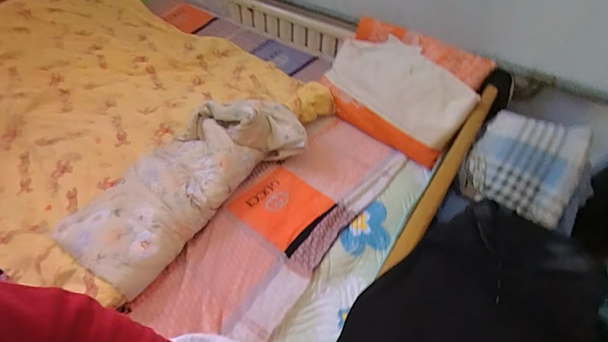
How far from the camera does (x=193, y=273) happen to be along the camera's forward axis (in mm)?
822

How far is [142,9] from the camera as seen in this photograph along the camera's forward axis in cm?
165.5

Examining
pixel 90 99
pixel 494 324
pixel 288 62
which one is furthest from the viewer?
pixel 288 62

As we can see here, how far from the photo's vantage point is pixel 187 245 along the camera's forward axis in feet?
2.901

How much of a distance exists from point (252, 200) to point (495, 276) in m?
0.657

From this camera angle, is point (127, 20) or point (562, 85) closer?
point (562, 85)

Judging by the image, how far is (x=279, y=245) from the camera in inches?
35.51

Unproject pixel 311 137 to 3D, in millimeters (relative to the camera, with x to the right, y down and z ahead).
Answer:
(27, -120, 1201)

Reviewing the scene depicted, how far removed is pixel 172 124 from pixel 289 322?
0.760 m

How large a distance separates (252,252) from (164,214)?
24.3cm

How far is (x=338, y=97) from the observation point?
1.224 m

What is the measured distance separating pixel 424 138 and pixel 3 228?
50.07 inches

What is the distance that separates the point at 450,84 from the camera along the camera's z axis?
1109mm

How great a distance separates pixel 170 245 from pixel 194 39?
1.127 metres

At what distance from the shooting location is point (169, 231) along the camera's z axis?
0.827 m

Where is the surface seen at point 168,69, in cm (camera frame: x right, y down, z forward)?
(-58.0, -43.2, 141.8)

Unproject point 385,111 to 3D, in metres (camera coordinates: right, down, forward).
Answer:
(0.304, -0.223, 1.236)

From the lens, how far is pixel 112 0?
1.640m

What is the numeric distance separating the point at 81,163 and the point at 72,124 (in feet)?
0.612

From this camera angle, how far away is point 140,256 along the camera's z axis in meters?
0.789

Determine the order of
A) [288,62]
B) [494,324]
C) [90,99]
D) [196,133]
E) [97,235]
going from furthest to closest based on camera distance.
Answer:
[288,62] > [90,99] > [196,133] > [97,235] > [494,324]

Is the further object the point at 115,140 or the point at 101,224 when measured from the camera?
the point at 115,140

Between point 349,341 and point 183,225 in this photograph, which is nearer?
point 349,341
